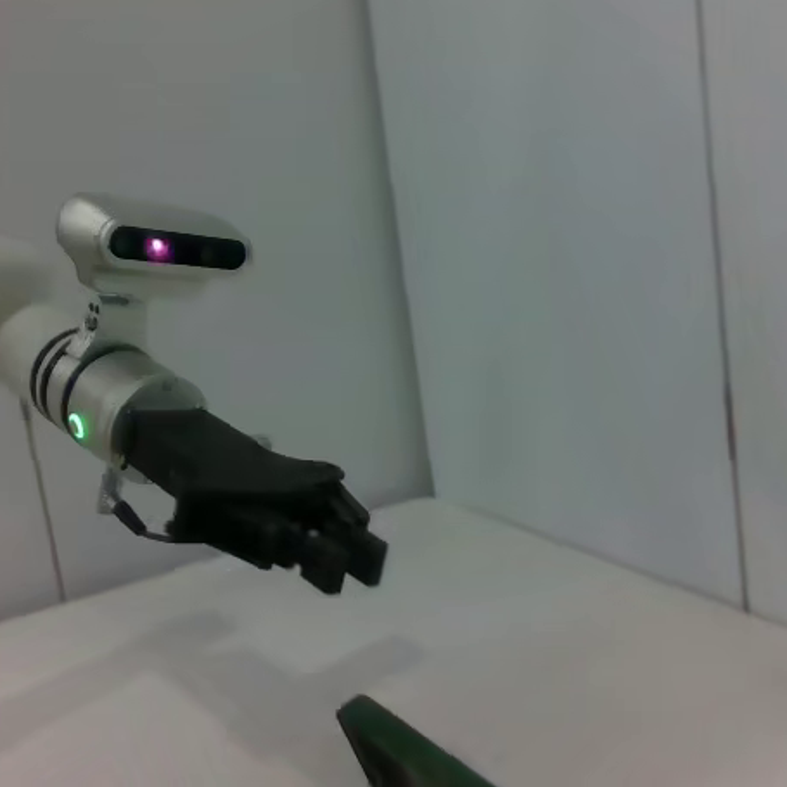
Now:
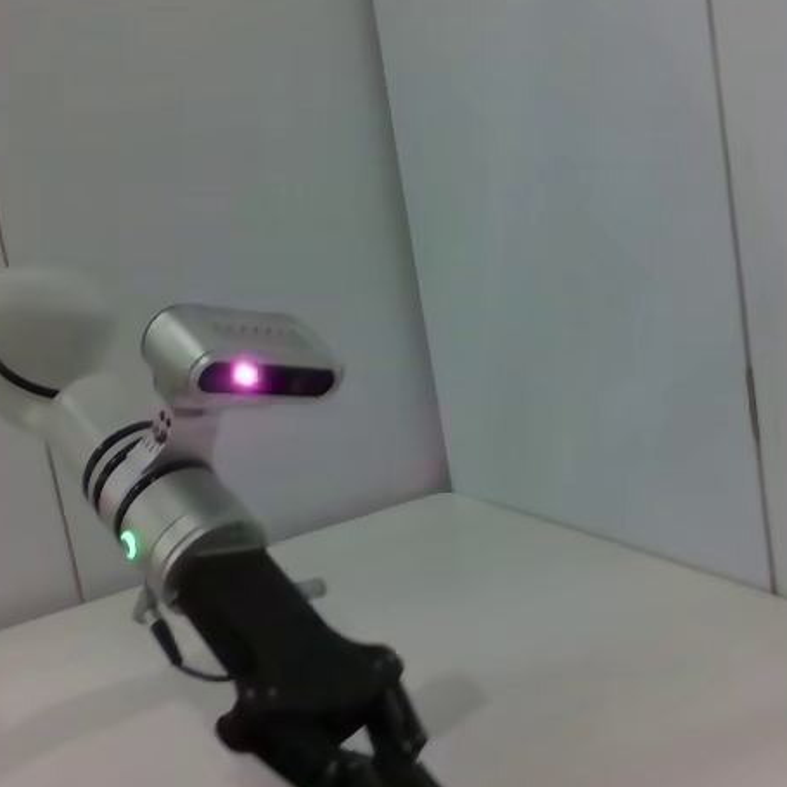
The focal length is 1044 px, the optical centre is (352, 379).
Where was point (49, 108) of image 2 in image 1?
[37, 107]
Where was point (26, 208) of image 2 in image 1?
[13, 207]
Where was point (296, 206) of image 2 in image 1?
[283, 209]
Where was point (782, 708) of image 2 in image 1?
[750, 726]
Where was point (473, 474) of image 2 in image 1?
[454, 478]
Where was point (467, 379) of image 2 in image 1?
[451, 384]
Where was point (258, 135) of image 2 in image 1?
[246, 137]
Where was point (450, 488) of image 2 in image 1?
[432, 493]
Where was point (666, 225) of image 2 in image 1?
[649, 243]
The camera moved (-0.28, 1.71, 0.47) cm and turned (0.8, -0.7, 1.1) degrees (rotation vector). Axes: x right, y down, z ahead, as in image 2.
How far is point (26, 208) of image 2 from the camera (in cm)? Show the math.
Same point in image 1: (13, 207)
Lens distortion: small
Corrected for the turn = (13, 207) rotated by (-0.8, 0.7, -1.1) degrees = (25, 229)
Shift in y = 229 - 208 = 21 px
Pixels from centre = 229 - 379 = -150 px
Depth = (focal length × move down - pixels from centre × move ahead) / shift = (1044 × 1.71 - (-150) × 0.47) / 21 = (1785.24 - (-70.5)) / 21 = 1855.74 / 21 = 88.4 cm
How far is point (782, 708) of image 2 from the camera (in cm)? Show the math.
Same point in image 1: (750, 726)
Lens distortion: small
Corrected for the turn = (750, 726) rotated by (-0.8, 0.7, -1.1) degrees = (773, 736)
Shift in y = 736 - 708 = 28 px
Pixels from centre = 736 - 379 = 357 px
Depth = (focal length × move down - pixels from centre × move ahead) / shift = (1044 × 1.71 - 357 × 0.47) / 28 = (1785.24 - 167.79) / 28 = 1617.45 / 28 = 57.8 cm
